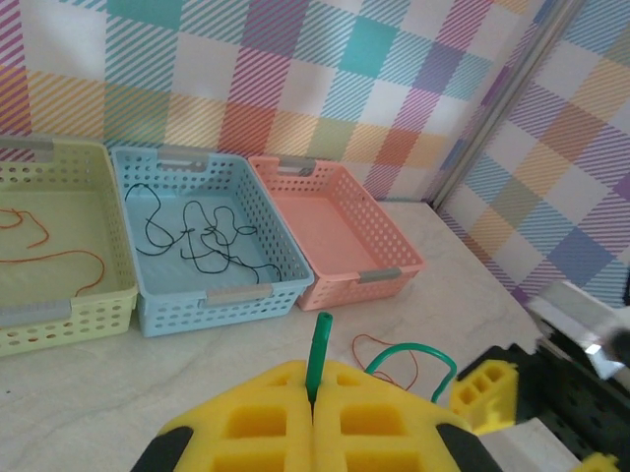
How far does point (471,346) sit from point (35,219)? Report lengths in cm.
67.0 cm
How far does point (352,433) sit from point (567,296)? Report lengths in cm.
18.7 cm
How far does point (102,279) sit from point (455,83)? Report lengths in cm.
73.5 cm
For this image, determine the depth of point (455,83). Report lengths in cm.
It's 78.7 cm away.
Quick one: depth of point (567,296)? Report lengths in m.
Roughly 0.206 m from the viewpoint.
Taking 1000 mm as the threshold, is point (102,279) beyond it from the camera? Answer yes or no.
no
